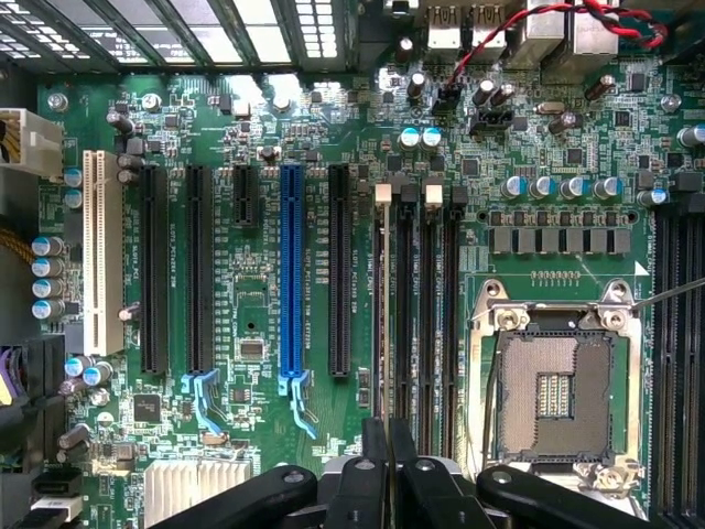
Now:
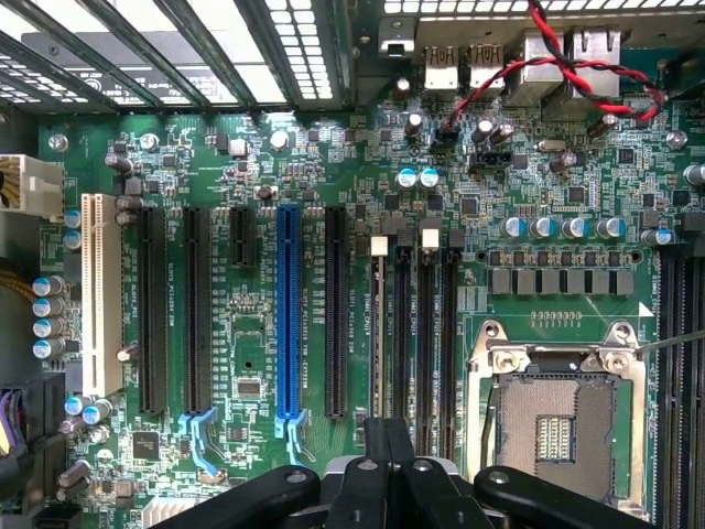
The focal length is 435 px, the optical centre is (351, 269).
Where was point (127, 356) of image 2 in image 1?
[128, 315]
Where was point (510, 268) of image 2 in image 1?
[511, 227]
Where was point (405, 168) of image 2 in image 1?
[408, 127]
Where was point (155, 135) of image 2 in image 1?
[157, 94]
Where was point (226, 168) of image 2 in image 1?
[229, 128]
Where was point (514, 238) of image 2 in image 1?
[515, 198]
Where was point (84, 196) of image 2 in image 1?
[86, 153]
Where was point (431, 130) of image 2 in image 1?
[433, 91]
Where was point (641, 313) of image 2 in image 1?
[637, 272]
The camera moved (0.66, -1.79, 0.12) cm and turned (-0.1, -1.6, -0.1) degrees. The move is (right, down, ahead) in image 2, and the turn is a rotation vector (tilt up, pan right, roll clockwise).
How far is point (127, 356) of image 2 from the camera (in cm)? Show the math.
In image 1: (128, 315)
Lens distortion: small
Corrected for the turn = (128, 315) rotated by (0.1, 1.6, 0.1) degrees = (143, 313)
Disparity in y = 313 − 356 = -43 px
Pixels from centre = 313 − 269 = 44 px
Depth = (focal length × move down − pixels from centre × move ahead) ÷ disparity = (435 × (-1.79) − 44 × 0.12) ÷ (-43) = (-778.65 − 5.28) ÷ (-43) = -783.93 ÷ (-43) = 18.2 cm
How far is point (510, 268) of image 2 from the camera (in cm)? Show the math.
In image 1: (511, 227)
Lens distortion: small
Corrected for the turn = (511, 227) rotated by (0.1, 1.6, 0.1) degrees = (525, 226)
Disparity in y = 226 − 268 = -42 px
Pixels from centre = 226 − 269 = -43 px
Depth = (focal length × move down − pixels from centre × move ahead) ÷ disparity = (435 × (-1.79) − (-43) × 0.12) ÷ (-42) = (-778.65 − (-5.16)) ÷ (-42) = -773.49 ÷ (-42) = 18.4 cm
